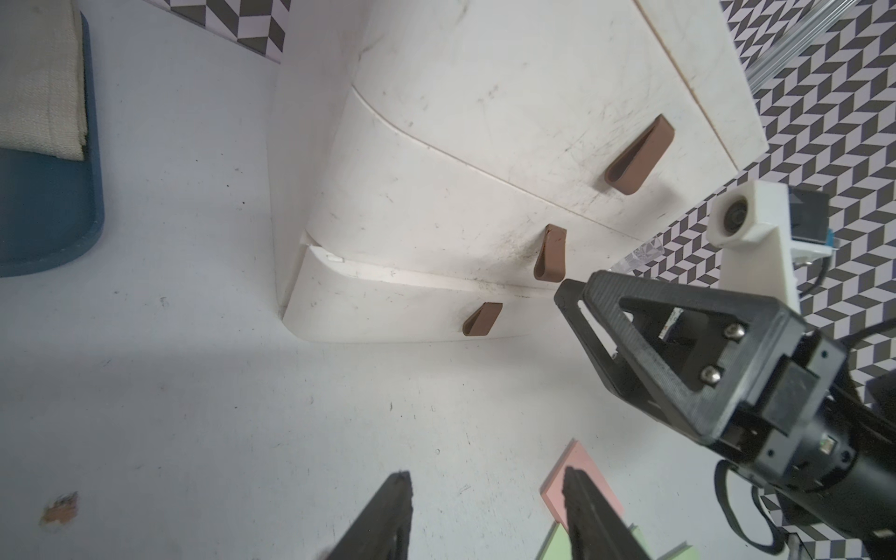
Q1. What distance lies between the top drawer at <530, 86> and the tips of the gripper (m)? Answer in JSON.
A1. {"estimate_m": 0.130}

